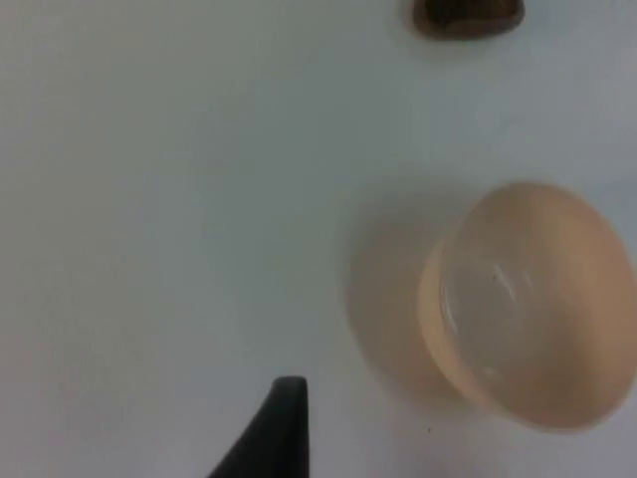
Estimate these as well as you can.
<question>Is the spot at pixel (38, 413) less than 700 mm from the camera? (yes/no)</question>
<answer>yes</answer>
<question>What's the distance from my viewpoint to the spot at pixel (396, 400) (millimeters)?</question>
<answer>374 mm</answer>
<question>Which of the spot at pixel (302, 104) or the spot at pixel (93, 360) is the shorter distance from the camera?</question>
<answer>the spot at pixel (93, 360)</answer>
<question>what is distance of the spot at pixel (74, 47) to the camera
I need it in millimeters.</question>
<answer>351 mm</answer>
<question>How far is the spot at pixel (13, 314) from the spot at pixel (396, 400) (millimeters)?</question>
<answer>218 mm</answer>
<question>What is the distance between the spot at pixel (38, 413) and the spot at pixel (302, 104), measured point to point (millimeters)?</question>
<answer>237 mm</answer>
